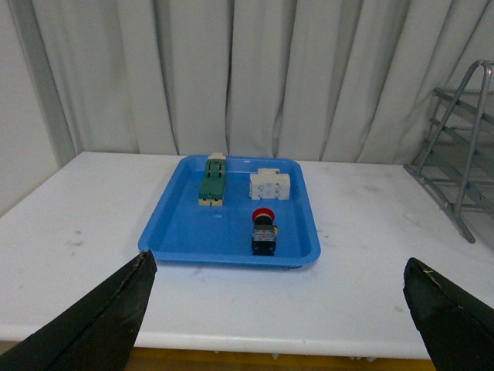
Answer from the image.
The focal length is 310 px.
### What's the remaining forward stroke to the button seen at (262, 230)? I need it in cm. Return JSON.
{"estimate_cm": 30.1}

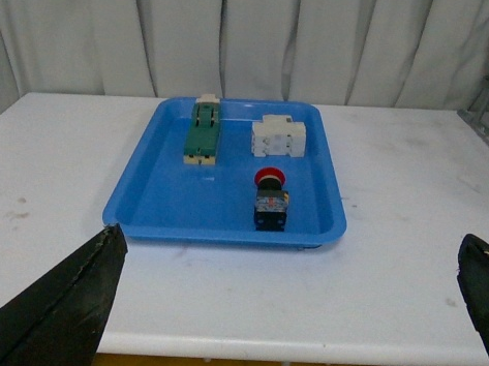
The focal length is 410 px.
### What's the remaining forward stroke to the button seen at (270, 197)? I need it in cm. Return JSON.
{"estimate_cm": 30.2}

